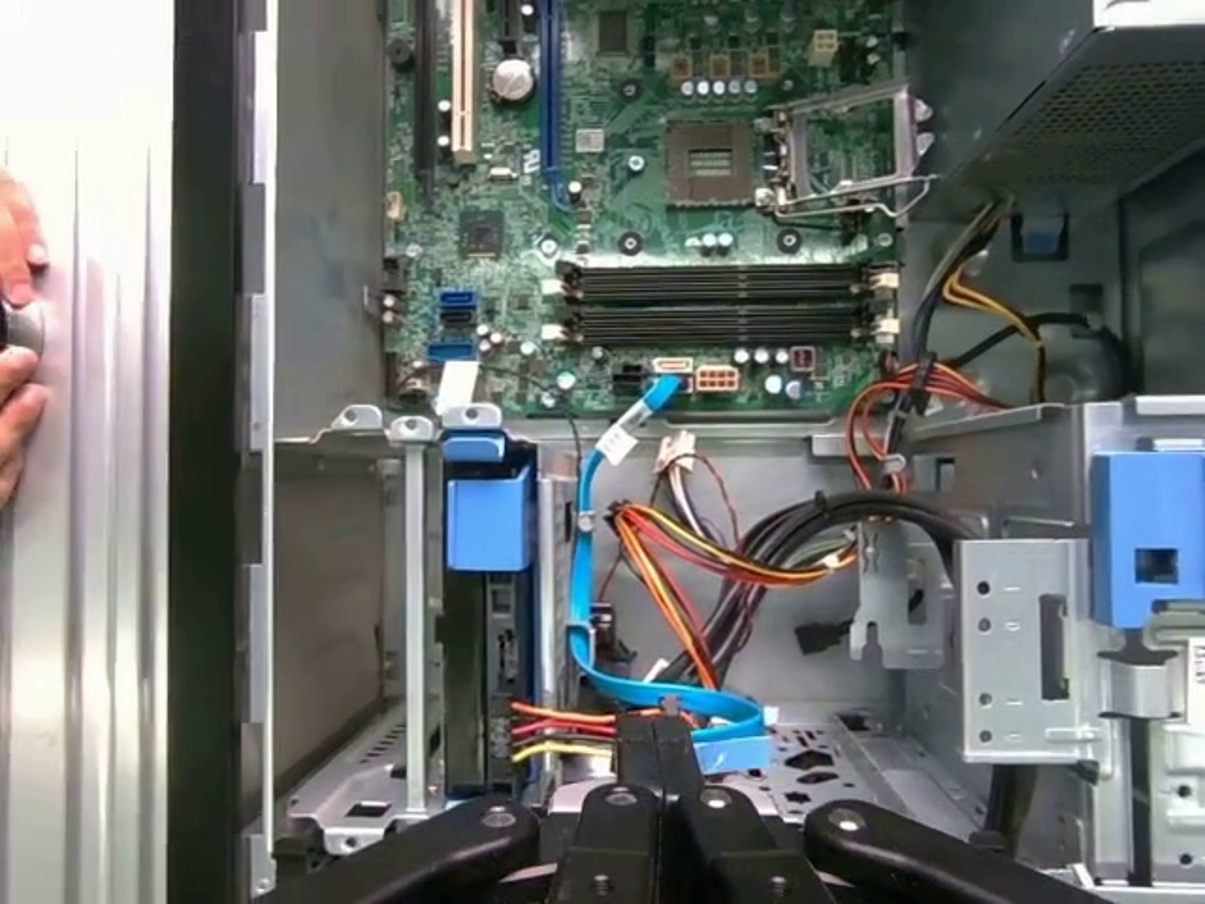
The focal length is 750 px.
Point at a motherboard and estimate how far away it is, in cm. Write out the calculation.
Location: (637, 189)
Edges: (386, 208), (902, 208)
Size in the image = 902 - 386 = 516 px
Actual size ≈ 24.1 cm
Distance from the camera = focal length * actual size / size in the image = 750 * 24.1 / 516 = 35.0 cm
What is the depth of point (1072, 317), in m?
0.35
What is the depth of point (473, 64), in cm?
35.3
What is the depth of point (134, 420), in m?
0.39
